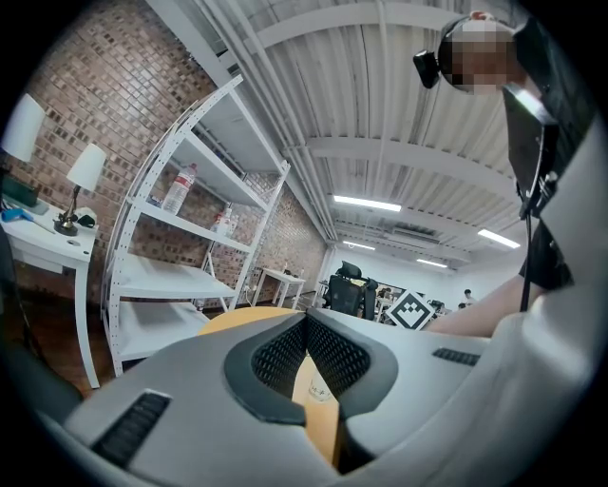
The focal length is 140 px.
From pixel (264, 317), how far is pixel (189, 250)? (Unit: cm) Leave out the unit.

118.5

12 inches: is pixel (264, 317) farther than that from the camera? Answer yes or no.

yes

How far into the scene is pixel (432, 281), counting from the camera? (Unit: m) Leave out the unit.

3.861

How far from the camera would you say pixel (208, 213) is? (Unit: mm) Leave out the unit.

1330

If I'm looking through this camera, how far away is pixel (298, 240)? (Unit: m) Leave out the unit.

3.471

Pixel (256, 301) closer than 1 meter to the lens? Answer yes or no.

no

